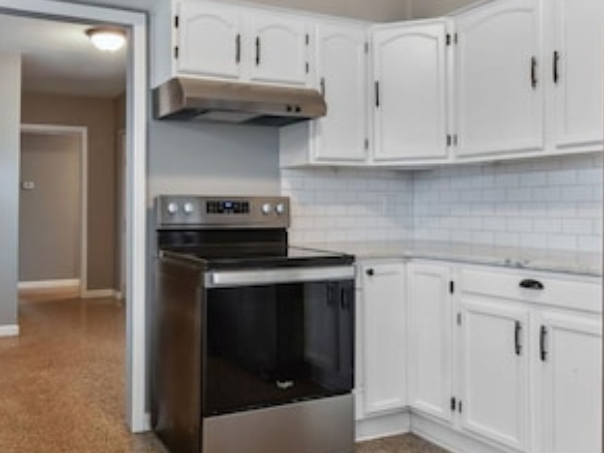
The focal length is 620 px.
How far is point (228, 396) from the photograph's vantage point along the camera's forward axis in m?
2.53

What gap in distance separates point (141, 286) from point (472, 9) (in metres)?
2.08

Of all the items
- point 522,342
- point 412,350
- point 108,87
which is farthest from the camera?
point 108,87

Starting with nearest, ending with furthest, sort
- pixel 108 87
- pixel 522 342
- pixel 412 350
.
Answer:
pixel 522 342, pixel 412 350, pixel 108 87

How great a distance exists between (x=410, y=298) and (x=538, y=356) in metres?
0.67

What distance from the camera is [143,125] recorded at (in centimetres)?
296

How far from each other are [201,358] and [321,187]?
4.32 ft

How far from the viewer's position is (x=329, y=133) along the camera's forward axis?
10.2 feet

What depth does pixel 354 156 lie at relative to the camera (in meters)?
3.18

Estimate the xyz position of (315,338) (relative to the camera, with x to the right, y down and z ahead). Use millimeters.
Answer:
(46, 495, 2767)

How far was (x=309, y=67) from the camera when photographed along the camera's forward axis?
3053 mm

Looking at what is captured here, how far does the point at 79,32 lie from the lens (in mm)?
4549

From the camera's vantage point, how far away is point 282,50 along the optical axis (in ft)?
9.76

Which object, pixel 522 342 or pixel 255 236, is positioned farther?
pixel 255 236

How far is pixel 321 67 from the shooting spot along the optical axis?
10.1ft

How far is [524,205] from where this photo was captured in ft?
10.3

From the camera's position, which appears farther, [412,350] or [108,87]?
[108,87]

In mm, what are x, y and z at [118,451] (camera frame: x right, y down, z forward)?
(-850, 1039, 2752)

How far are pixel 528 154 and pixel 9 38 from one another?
3.86 m

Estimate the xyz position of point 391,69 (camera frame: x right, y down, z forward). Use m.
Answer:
(0.44, -0.80, 3.21)

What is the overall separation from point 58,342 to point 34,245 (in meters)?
3.08

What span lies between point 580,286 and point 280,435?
1310 mm

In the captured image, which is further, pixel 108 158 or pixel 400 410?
pixel 108 158
